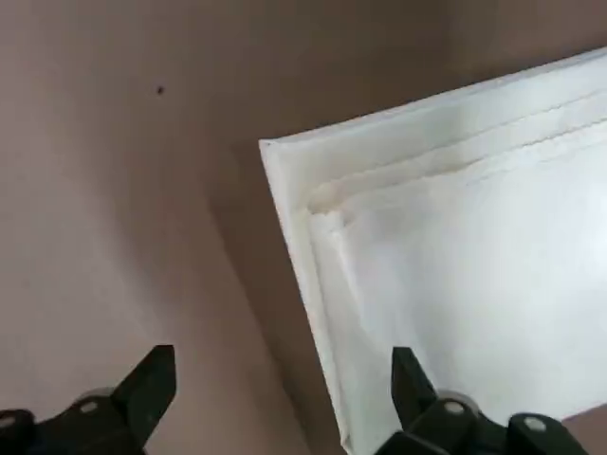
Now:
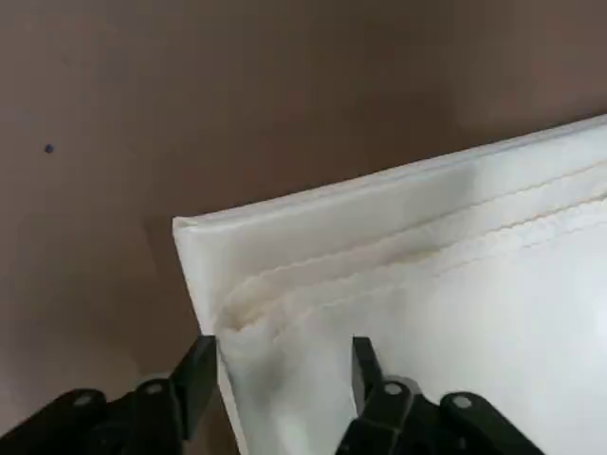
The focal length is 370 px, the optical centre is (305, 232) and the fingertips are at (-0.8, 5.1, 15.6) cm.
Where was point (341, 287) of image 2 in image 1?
[394, 192]
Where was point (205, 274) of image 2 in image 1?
[286, 183]
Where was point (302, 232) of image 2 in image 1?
[361, 149]
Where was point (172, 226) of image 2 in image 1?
[258, 146]
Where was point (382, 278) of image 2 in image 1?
[427, 185]
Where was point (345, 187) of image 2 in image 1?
[394, 112]
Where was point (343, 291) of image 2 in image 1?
[395, 195]
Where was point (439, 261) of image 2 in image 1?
[473, 172]
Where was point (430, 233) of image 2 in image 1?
[464, 149]
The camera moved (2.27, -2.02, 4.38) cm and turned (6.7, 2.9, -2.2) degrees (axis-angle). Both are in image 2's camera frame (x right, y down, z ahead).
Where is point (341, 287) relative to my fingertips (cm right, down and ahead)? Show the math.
In image 1: (394, 192)
Lens distortion: small
With the camera's turn undone = (394, 192) rotated by (-6.7, -2.9, 2.2) degrees = (375, 239)
Shift in y = 239 - 287 = -48 px
Pixels from centre = 239 - 232 = 7 px
Depth = (focal length · move down - pixels from centre · move ahead) / shift = (370 · (-2.02) - 7 · 4.38) / (-48) = (-747.4 - 30.66) / (-48) = -778.06 / (-48) = 16.2 cm
Right of the camera = (x - centre x) · depth / focal length = (341 - 305) · 16.2 / 370 = 1.6 cm
Down from the camera = (y - centre y) · depth / focal length = (287 - 232) · 16.2 / 370 = 2.4 cm
From the fingertips = (right, down, depth) - fingertips = (1.6, 2.4, 16.2) - (-0.8, 5.1, 15.6) = (2.4, -2.7, 0.6) cm
Between the fingers? no
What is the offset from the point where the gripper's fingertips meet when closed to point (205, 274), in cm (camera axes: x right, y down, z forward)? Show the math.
In image 1: (286, 183)
Lens distortion: small
With the camera's turn undone = (286, 183) rotated by (-6.7, -2.9, 2.2) degrees = (268, 225)
Shift in x = 268 - 205 = 63 px
Pixels from centre = 268 - 305 = -37 px
Depth = (focal length · move right - pixels from centre · move ahead) / shift = (370 · 2.27 - (-37) · 4.38) / 63 = (839.9 - (-162.06)) / 63 = 1001.96 / 63 = 15.9 cm
Right of the camera = (x - centre x) · depth / focal length = (205 - 305) · 15.9 / 370 = -4.3 cm
Down from the camera = (y - centre y) · depth / focal length = (274 - 232) · 15.9 / 370 = 1.8 cm
From the fingertips = (right, down, depth) - fingertips = (-4.3, 1.8, 15.9) - (-0.8, 5.1, 15.6) = (-3.5, -3.3, 0.3) cm
Between the fingers? no
